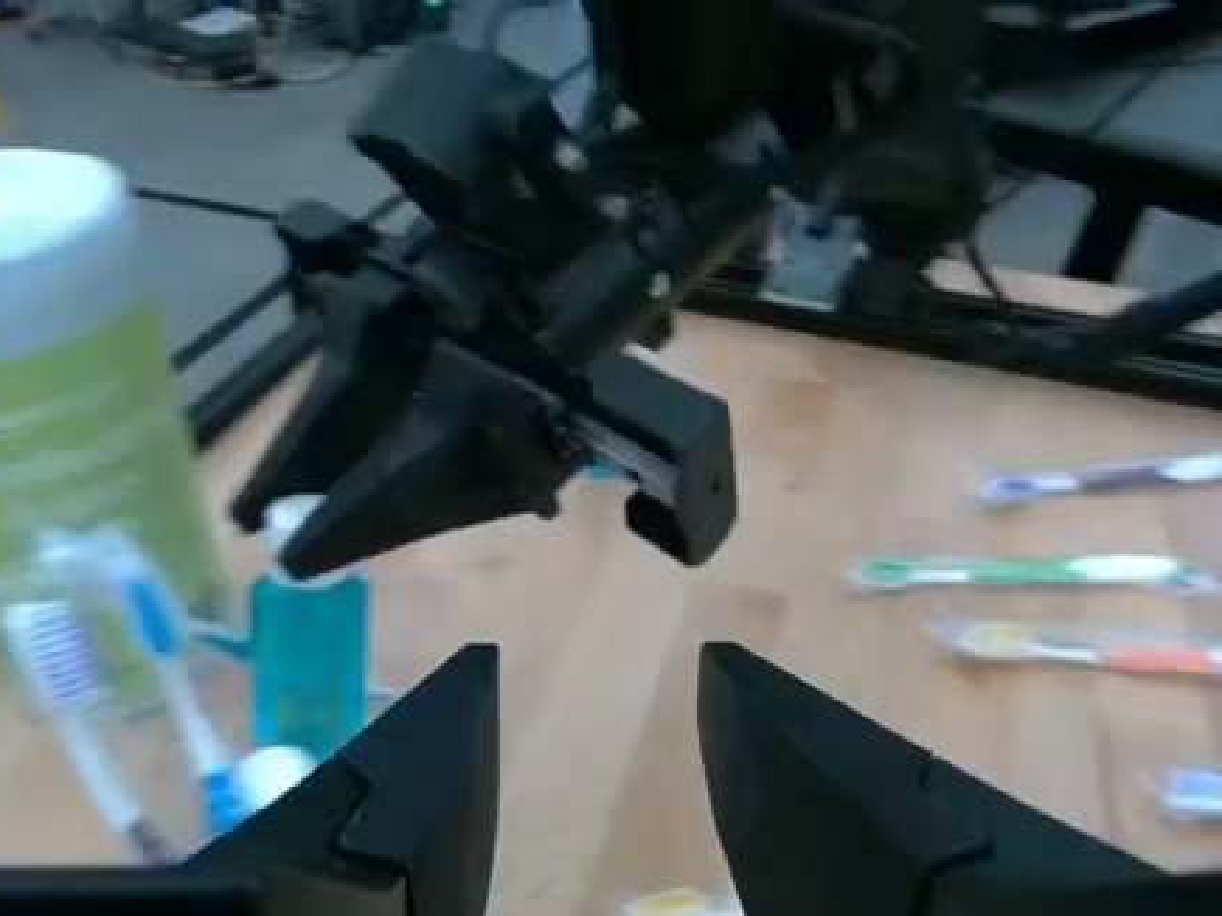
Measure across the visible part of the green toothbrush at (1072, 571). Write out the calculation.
True span ≈ 18.5 cm
Opposite edges: (855, 570), (1206, 573)
Span in pixels = √((1206 - 855)² + (573 - 570)²) = 351 px
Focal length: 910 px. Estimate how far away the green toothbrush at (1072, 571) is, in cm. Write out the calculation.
Depth = focal length × true span / span in pixels = 910 × 18.5 / 351 = 48.0 cm
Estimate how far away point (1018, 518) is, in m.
0.51
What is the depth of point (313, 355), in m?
0.65
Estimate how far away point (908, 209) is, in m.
0.61
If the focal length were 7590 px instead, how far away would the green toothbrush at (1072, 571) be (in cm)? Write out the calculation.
Depth = focal length × true span / span in pixels = 7590 × 18.5 / 351 = 400.0 cm
